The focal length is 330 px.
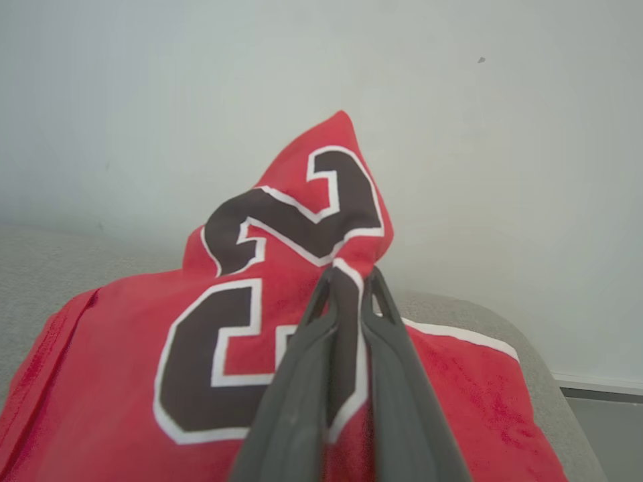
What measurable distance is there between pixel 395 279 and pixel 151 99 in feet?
1.22

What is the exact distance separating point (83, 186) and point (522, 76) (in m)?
0.53

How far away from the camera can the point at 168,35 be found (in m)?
0.35

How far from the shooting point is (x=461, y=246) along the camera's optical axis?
1.454 ft

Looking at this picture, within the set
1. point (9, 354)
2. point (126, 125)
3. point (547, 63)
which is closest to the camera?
point (9, 354)

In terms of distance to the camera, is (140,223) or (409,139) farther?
(140,223)

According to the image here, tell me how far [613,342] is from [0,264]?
0.83 meters

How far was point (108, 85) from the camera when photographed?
383 mm

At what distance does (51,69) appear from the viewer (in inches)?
14.96

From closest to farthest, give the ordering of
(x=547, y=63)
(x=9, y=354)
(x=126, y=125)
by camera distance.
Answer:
(x=9, y=354)
(x=547, y=63)
(x=126, y=125)

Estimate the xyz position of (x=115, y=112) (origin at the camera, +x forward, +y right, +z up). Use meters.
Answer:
(0.398, -0.225, 0.141)

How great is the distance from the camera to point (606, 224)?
0.40 m

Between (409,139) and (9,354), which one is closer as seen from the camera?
(9,354)

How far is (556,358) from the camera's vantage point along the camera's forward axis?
54.7 cm

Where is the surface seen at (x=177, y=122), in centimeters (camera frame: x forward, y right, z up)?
(39.8, -15.9, 13.1)

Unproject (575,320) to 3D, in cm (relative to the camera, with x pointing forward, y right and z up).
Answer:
(49.5, 42.9, -13.3)

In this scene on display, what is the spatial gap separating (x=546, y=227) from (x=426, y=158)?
0.653 feet

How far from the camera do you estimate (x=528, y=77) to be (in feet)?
1.08

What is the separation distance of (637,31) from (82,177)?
25.18 inches

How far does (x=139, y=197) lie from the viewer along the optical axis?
0.45m

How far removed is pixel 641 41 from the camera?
11.60 inches

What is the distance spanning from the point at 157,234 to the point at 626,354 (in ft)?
2.73

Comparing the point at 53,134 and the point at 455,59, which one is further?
the point at 53,134
